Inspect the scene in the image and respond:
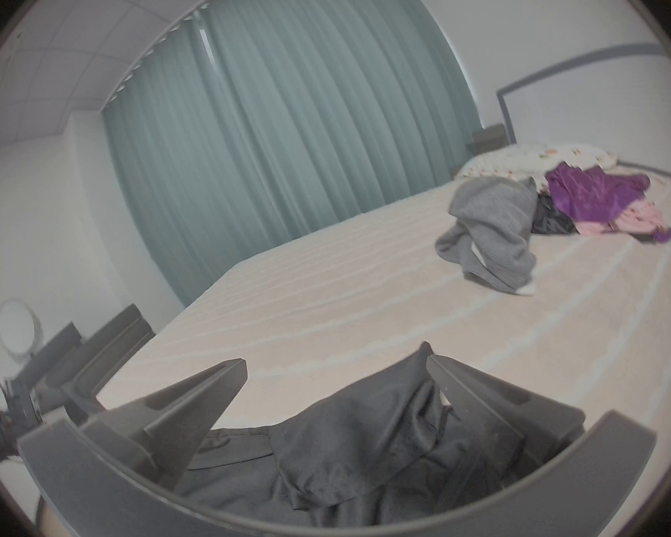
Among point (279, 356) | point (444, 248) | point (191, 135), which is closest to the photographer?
point (279, 356)

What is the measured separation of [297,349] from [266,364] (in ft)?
0.173

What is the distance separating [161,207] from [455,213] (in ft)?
7.512

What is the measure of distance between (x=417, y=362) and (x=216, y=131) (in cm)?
182.0

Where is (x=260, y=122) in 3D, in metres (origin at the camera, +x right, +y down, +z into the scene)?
(-0.534, -1.034, 1.153)

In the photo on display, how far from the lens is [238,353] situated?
32.0 centimetres

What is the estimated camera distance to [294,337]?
1.009 feet

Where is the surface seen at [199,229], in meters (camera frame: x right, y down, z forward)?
(-1.221, -0.345, 1.546)

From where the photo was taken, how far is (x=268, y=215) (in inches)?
57.06

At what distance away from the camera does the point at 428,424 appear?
11.7 cm

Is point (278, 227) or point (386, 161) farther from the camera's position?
point (278, 227)

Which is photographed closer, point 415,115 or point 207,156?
point 415,115

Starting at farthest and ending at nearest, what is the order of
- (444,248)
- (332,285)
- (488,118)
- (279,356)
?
(488,118) → (332,285) → (444,248) → (279,356)

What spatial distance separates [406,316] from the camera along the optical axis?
0.833ft

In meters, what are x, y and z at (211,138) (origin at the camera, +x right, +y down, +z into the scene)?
(-0.970, -1.012, 1.205)

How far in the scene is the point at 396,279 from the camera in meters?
0.346

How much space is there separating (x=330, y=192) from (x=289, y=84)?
0.838m

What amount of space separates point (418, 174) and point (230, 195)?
4.692 ft

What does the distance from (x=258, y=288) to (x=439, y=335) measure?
546mm

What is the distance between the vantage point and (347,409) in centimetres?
15.3

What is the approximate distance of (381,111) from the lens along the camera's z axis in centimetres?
108.6

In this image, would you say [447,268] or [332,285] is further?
[332,285]

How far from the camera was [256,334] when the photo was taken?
357 mm
